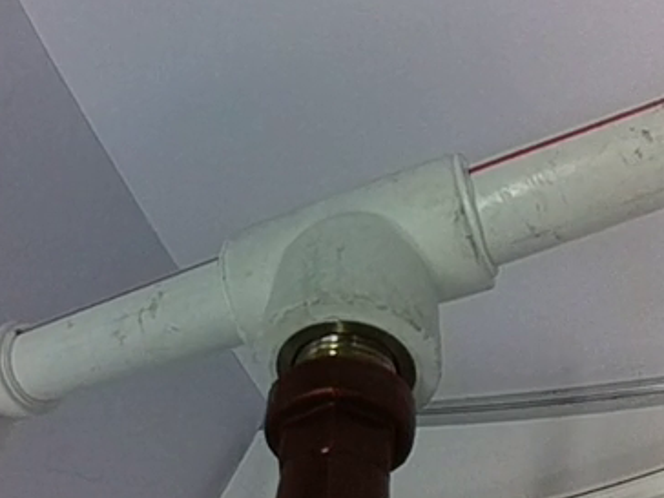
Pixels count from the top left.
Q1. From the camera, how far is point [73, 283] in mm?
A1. 586

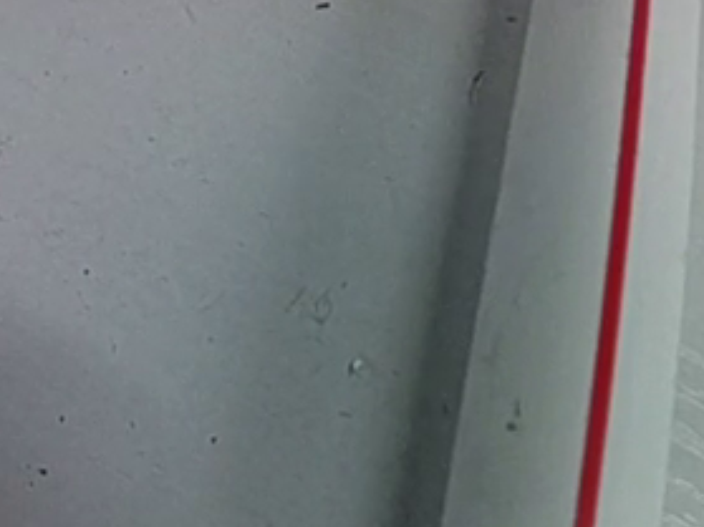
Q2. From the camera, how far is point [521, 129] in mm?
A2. 126

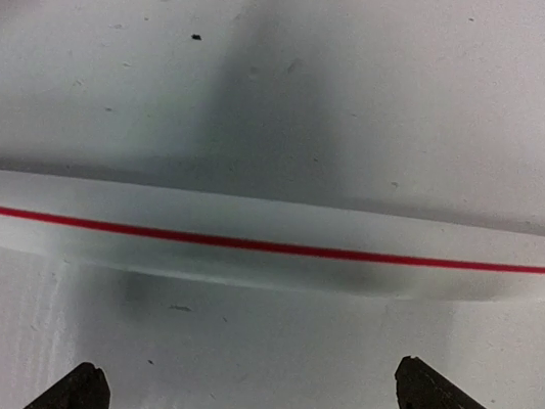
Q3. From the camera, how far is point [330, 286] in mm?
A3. 121

